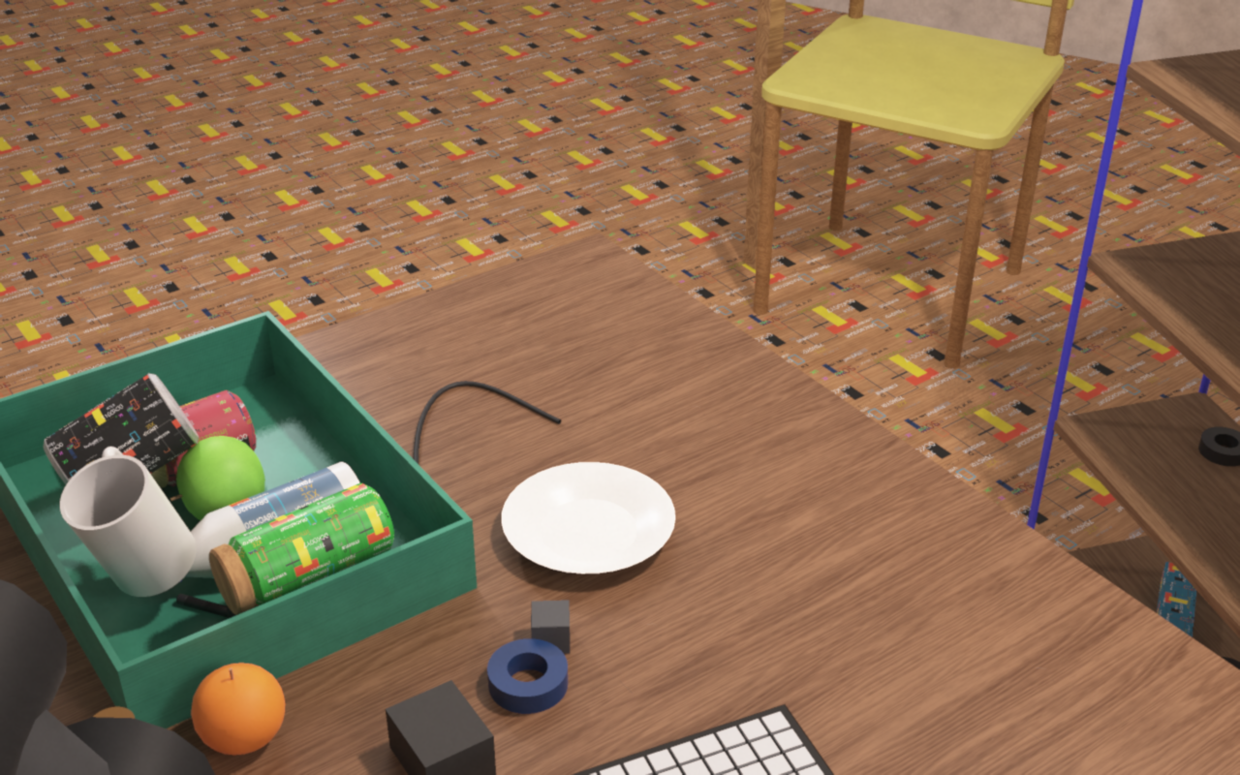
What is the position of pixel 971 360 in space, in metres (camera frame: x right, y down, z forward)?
(0.639, -0.048, 2.739)

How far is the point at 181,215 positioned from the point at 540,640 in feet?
7.347

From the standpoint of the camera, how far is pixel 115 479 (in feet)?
3.965

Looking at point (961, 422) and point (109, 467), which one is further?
point (961, 422)

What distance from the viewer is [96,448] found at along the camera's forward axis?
4.155 ft

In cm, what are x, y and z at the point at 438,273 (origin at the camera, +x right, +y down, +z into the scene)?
(-36.1, -22.6, 299.3)

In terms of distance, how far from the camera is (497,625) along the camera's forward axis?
1.247 metres

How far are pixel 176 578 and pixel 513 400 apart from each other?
1.342 feet

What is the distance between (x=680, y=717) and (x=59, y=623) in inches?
20.54

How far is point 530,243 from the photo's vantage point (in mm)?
3094

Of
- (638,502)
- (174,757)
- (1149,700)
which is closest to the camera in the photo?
(174,757)

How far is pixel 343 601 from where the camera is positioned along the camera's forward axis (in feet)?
3.934

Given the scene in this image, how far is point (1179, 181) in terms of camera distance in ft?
10.923

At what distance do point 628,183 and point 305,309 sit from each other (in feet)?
2.675

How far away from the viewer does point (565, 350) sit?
158.9 cm

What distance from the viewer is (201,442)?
1324mm

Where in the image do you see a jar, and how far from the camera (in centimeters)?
[301, 547], 118.3 centimeters

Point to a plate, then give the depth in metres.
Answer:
[588, 517], 1.355 metres

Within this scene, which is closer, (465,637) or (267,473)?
(465,637)
